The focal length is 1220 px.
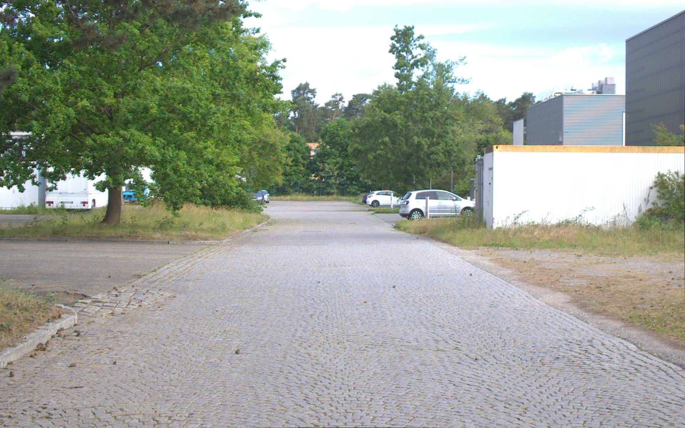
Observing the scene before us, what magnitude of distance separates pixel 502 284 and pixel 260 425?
12.0 metres

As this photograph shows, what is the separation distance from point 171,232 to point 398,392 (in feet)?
89.4

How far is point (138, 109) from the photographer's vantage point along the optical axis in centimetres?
3395

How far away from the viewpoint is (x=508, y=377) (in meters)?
9.95

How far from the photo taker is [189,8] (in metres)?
17.2

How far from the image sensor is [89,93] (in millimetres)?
34090

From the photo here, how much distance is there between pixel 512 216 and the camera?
35.9 meters

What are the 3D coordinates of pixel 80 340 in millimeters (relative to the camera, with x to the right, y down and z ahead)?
(-2626, 1318, 12374)

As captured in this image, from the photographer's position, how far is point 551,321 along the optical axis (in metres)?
14.2

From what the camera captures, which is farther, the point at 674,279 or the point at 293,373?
the point at 674,279

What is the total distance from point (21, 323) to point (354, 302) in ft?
17.3

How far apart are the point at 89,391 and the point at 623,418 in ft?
12.8

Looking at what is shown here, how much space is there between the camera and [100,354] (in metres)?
11.3

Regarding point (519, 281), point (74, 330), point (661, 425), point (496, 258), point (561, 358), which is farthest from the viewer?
point (496, 258)

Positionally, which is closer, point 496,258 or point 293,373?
point 293,373

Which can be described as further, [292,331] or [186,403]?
[292,331]

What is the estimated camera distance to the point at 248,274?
2185cm

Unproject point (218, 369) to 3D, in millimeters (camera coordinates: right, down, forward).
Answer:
(-1029, 1347, 10375)

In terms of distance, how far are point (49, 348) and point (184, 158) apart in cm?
2279

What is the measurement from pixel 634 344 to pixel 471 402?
3.83m

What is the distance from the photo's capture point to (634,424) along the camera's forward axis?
814 cm

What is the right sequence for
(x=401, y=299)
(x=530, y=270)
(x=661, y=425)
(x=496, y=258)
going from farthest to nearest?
(x=496, y=258) > (x=530, y=270) > (x=401, y=299) > (x=661, y=425)

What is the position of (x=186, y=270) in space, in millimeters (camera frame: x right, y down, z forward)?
(-2896, 1133, 23011)
